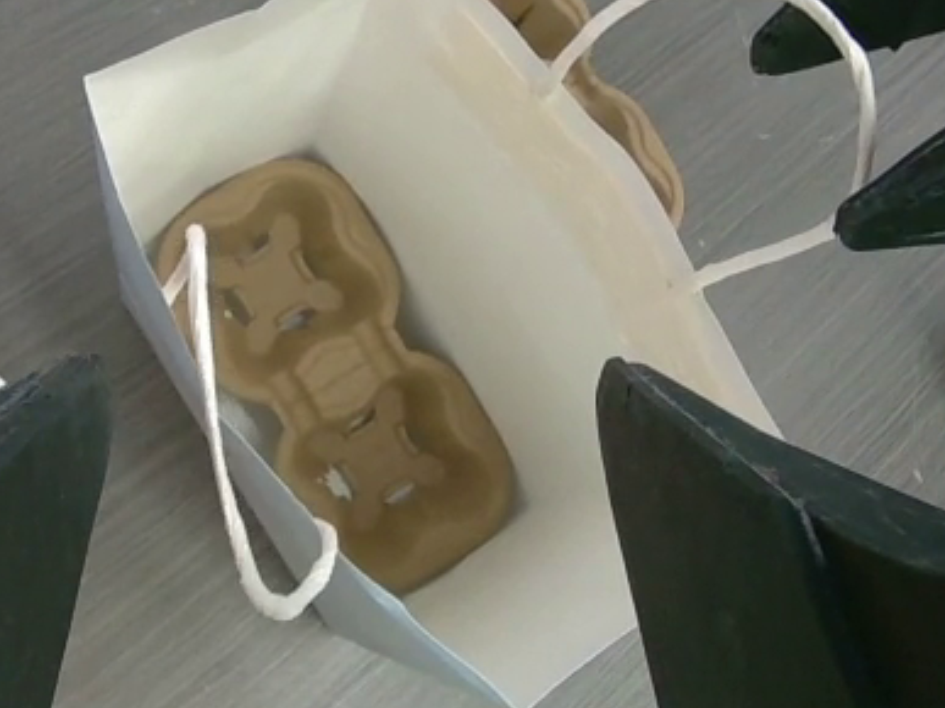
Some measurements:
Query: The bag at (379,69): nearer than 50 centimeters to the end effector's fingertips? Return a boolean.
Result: True
